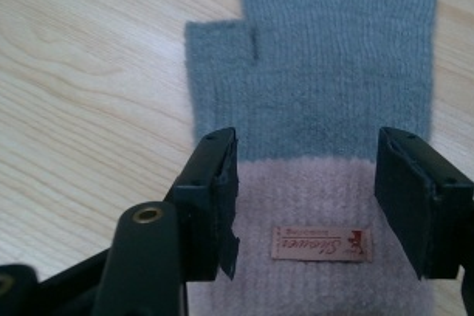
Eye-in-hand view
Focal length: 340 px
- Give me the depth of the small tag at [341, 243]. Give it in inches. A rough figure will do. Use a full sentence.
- The depth of the small tag at [341, 243] is 4 inches.
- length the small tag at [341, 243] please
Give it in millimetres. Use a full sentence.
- Along its longest axis, the small tag at [341, 243] measures 31 millimetres.
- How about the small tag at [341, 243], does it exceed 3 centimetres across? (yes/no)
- No
